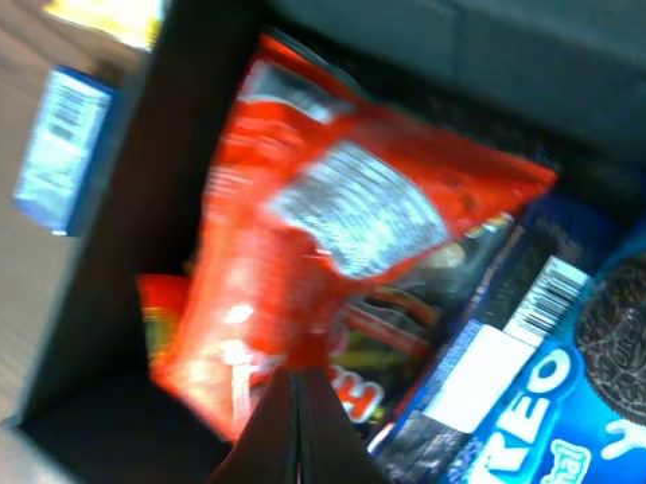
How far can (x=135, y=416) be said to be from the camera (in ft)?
0.585

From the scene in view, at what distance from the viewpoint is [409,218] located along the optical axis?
0.124 m

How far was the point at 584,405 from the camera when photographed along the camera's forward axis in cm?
13.5

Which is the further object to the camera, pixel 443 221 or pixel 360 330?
pixel 360 330

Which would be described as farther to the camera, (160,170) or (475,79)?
(160,170)

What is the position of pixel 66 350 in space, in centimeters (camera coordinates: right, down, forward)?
(-9.6, 4.1, 15.6)

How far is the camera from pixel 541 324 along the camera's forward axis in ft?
0.483

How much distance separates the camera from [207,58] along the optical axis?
0.154 metres

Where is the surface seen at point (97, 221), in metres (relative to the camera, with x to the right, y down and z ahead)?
(-0.076, -0.007, 0.142)

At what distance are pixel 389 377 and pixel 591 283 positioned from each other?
0.076 meters

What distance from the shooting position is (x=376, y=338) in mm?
170

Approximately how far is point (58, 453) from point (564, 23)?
195 mm

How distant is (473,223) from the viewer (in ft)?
0.419

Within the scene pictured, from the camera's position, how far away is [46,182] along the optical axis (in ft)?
0.672

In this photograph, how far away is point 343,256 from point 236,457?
0.230 feet

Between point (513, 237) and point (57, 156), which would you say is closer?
point (513, 237)

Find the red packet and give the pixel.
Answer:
(335,256)

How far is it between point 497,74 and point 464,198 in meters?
0.037
